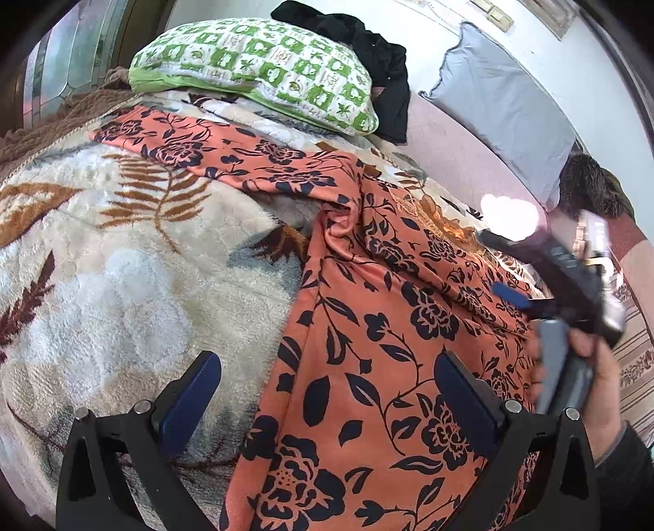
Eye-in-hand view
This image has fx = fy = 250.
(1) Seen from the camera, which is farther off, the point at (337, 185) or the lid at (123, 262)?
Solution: Lid not found
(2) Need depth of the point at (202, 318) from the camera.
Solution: About 5.5 in
